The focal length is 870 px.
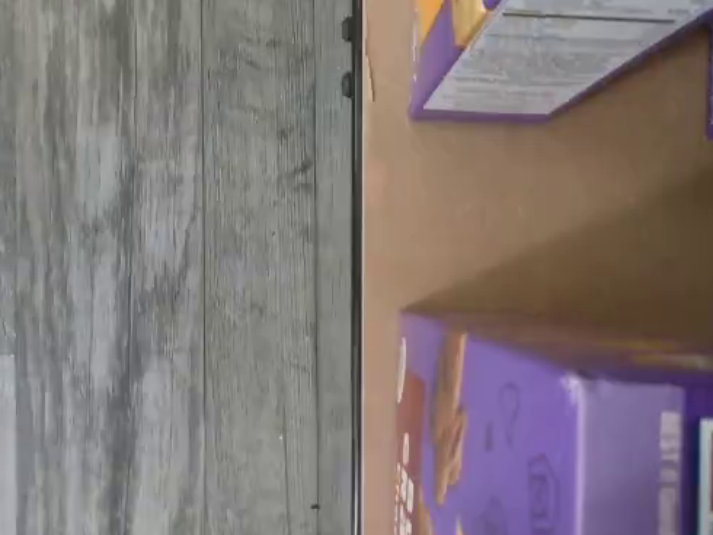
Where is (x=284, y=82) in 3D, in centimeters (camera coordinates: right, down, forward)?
(-3.1, -7.9, 37.3)

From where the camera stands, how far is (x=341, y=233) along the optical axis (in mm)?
376

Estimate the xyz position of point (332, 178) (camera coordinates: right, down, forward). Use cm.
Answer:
(-1.0, -3.8, 37.6)

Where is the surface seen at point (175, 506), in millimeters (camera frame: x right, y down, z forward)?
(-76, 100, 370)

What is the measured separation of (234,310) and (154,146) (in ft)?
0.251

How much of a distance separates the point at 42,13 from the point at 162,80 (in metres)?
0.055

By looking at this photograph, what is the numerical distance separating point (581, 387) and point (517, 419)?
0.092ft

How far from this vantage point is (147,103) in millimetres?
369

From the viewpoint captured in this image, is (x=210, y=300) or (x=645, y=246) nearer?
(x=645, y=246)

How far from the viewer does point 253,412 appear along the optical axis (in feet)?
1.222

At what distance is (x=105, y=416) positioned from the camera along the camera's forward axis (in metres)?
0.368

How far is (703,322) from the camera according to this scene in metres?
0.309

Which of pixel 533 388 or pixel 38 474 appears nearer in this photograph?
pixel 533 388

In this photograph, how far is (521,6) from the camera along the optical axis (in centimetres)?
17.3

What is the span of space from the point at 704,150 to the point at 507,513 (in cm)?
21.2

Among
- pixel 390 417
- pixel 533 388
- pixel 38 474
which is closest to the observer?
pixel 533 388

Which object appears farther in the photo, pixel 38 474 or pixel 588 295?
pixel 38 474

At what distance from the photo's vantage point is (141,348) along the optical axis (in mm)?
369

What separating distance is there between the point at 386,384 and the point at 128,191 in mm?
143

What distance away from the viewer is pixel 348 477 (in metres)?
0.375

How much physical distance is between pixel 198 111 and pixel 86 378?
0.397ft

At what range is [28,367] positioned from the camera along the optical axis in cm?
36.6

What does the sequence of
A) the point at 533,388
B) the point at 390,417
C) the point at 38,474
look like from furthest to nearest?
the point at 38,474 > the point at 390,417 > the point at 533,388
